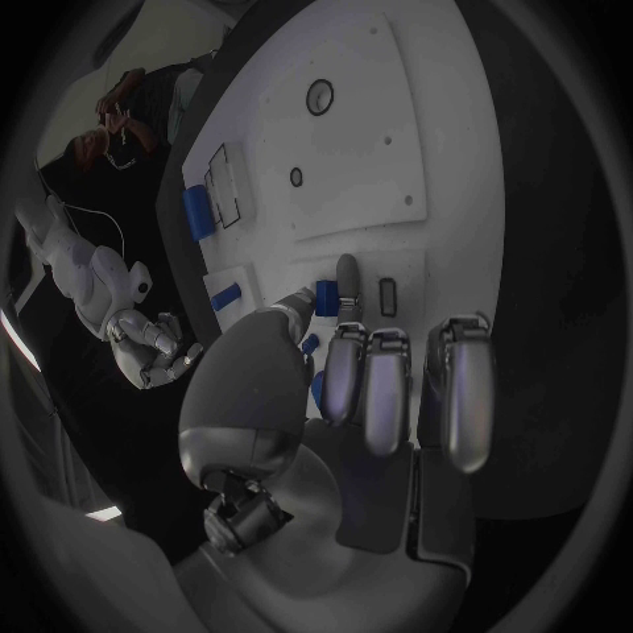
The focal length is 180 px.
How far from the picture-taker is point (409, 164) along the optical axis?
0.080m

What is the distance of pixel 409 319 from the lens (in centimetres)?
11.8

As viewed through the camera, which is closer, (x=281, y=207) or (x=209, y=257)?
(x=281, y=207)

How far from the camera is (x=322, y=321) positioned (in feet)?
0.553

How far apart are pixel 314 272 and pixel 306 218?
3.6cm

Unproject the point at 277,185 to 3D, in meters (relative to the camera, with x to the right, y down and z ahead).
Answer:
(-0.034, -0.090, 0.134)

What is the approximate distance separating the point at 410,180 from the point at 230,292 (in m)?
0.206

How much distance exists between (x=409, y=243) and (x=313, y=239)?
77mm

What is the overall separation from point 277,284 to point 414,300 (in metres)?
0.138

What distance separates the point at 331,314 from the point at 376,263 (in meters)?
0.044

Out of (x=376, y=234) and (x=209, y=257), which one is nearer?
(x=376, y=234)

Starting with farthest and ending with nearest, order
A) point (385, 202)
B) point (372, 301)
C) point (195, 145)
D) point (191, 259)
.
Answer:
point (191, 259) → point (195, 145) → point (372, 301) → point (385, 202)

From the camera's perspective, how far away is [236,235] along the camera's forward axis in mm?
201

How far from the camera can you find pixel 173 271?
0.462 metres

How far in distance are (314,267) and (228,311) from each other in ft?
0.593

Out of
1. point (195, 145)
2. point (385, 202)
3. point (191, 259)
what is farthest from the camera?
point (191, 259)

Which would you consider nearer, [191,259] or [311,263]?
[311,263]

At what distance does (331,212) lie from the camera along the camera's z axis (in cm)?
11.9

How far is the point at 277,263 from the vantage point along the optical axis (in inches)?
7.07

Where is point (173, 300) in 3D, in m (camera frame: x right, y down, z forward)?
(-0.503, -0.051, 0.504)

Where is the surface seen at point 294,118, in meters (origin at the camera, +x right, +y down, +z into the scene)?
(-0.017, -0.120, 0.101)

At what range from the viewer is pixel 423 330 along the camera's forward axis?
12.3 cm

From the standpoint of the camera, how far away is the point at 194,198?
0.183m
